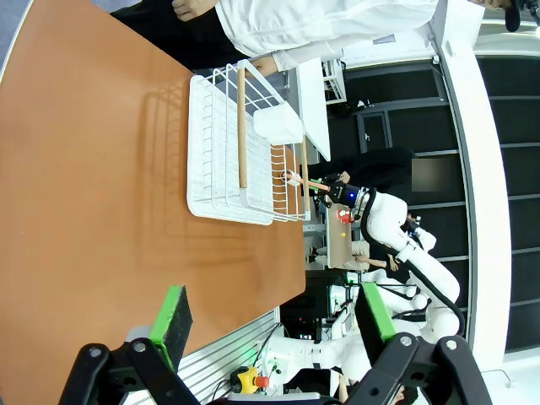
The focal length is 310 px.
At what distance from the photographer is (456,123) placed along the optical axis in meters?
3.082

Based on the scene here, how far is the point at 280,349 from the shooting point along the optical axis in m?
1.019

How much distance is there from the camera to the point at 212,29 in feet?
2.407

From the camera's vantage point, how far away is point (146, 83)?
49.4 centimetres

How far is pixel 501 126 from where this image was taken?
108.85 inches

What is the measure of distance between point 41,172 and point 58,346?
0.719 feet

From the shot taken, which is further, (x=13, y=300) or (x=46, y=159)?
(x=46, y=159)

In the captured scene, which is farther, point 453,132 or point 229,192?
point 453,132

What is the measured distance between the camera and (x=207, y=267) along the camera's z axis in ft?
2.085

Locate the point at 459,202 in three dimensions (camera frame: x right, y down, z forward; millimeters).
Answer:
(2178, -57, 3052)

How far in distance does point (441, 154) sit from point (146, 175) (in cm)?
354.9

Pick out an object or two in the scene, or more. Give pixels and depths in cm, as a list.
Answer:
- table (84, 211): 36.6 cm

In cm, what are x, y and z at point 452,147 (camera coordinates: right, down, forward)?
(216.8, -70.9, 313.7)

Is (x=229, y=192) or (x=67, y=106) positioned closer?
(x=67, y=106)

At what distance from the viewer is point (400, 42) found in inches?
130.75

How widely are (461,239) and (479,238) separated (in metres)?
0.271

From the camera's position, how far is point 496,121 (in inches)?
109.94

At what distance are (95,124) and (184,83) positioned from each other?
10.56 inches
